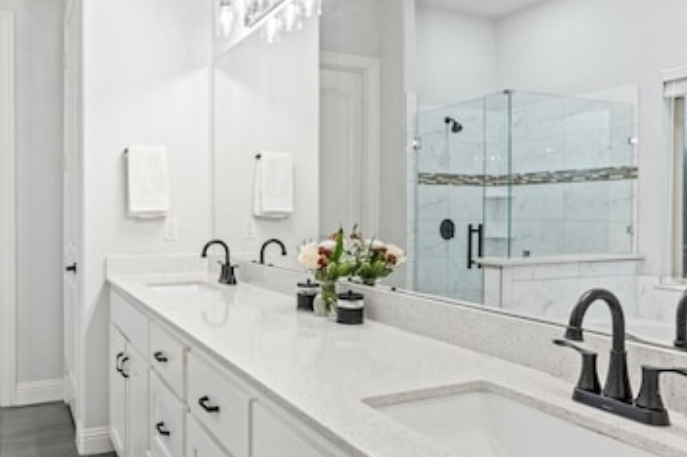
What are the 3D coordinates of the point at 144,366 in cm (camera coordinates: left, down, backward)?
(70, 49, -203)

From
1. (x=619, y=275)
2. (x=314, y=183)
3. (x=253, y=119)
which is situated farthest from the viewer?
(x=253, y=119)

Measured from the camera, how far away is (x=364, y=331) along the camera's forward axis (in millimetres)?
1678

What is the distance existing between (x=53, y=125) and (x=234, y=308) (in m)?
2.29

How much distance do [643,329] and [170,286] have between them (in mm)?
1954

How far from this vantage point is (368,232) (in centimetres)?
193

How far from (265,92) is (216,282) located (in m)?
0.91

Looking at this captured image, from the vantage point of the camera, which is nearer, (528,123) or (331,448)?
(331,448)

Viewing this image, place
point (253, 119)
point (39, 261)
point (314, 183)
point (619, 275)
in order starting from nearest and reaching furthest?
point (619, 275) → point (314, 183) → point (253, 119) → point (39, 261)

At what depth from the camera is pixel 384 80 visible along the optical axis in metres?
1.82

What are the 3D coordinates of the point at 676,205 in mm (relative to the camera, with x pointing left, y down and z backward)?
(-569, -42, -1127)

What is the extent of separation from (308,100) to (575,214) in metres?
1.24

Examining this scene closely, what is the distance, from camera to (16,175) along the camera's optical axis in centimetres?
343

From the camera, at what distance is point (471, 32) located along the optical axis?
1.48 meters

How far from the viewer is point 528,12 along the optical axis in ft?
4.47

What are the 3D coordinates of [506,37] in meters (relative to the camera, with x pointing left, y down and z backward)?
(-0.36, -0.43, -1.40)

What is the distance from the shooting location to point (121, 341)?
245 cm

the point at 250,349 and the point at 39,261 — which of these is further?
the point at 39,261

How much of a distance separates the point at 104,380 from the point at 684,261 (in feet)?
8.53

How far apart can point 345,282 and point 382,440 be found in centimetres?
110

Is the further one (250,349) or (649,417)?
(250,349)

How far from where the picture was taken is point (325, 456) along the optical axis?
934mm

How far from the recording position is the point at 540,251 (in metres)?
1.37
